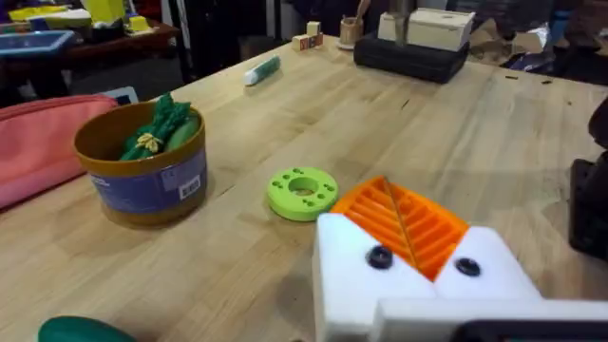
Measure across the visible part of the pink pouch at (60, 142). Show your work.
Actual span ~ 11.1 cm
Opposite edges: (55, 98), (65, 180)
Apparent span = sqrt((65 - 55)**2 + (180 - 98)**2) = 83 px
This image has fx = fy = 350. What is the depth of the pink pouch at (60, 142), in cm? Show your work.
Distance = focal length * actual span / apparent span = 350 * 11.1 / 83 = 46.8 cm
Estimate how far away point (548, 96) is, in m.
0.709
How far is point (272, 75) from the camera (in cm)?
79.3
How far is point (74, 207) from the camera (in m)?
0.426
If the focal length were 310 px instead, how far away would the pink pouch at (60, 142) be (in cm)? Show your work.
Distance = focal length * actual span / apparent span = 310 * 11.1 / 83 = 41.5 cm
